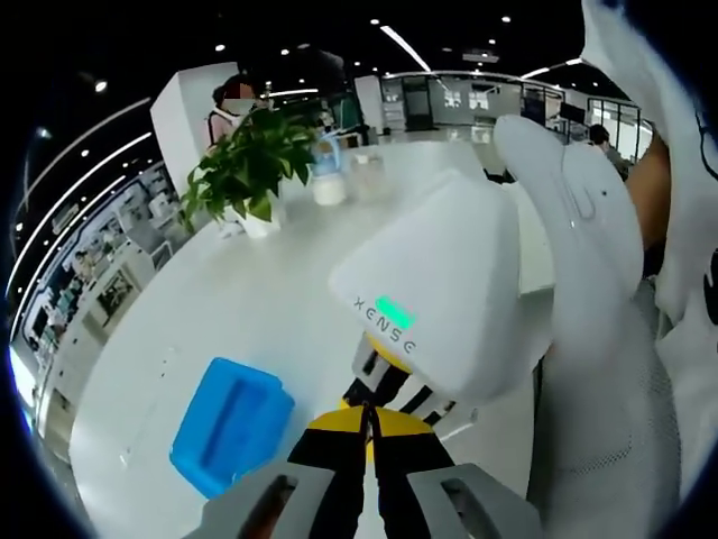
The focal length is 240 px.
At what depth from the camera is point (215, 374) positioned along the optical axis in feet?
0.828

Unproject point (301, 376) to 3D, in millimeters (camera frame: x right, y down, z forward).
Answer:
(-91, 114, 284)

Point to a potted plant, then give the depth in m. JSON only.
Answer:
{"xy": [251, 168], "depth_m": 0.418}

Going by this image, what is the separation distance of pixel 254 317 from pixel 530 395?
1.415 ft

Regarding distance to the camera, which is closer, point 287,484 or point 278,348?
point 287,484

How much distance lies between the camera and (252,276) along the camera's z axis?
470mm

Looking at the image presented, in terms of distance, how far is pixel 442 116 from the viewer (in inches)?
153.03

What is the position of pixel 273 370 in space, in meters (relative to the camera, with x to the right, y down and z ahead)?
(-0.137, 0.113, 0.298)

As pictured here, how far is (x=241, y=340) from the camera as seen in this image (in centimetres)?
34.5

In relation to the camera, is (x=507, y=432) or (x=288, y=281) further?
(x=288, y=281)

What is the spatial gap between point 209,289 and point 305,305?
0.988ft

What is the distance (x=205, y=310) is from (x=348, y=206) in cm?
45.7

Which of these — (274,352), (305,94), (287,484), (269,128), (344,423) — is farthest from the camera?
(305,94)

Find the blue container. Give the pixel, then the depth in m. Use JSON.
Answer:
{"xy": [230, 423], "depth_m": 0.238}

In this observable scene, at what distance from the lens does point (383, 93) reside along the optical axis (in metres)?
3.653

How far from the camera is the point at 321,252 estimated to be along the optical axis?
1.587 feet

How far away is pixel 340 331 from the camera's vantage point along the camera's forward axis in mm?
327

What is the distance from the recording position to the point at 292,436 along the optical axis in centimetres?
22.6

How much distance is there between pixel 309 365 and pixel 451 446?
202 millimetres
